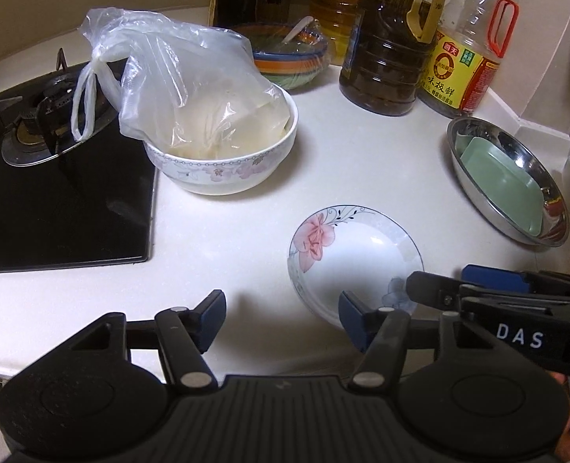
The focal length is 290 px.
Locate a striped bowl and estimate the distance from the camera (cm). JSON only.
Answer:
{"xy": [290, 61], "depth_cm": 29.7}

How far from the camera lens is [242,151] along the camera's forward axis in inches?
7.70

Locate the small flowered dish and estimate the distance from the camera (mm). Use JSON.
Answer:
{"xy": [355, 258], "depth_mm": 223}

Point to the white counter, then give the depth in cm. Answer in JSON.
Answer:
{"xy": [231, 227], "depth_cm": 23.3}

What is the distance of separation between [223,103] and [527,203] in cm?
39.0

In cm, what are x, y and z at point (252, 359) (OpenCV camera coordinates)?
(-2.1, 8.4, 17.8)

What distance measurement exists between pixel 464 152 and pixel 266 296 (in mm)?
300

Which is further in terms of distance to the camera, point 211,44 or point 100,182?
point 100,182

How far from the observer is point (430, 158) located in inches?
12.43

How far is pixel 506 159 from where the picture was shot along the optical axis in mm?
330

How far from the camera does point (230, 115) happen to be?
0.185 meters

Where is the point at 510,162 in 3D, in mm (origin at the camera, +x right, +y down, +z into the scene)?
(330, -99, 327)

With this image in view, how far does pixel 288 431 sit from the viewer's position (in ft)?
0.148

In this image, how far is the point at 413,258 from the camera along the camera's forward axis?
0.210 m

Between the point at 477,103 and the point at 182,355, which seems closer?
the point at 182,355

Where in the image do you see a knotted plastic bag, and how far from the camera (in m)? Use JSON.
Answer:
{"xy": [164, 77], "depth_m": 0.147}

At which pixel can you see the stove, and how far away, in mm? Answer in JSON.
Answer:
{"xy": [53, 195], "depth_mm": 223}

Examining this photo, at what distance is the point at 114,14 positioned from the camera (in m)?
0.147

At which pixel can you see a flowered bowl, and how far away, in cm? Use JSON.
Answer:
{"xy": [223, 164], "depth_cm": 18.6}

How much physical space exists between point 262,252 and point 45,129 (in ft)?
0.857

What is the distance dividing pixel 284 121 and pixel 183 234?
0.386 feet

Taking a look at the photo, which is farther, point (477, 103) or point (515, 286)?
point (477, 103)

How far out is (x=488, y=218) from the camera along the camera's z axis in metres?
0.260
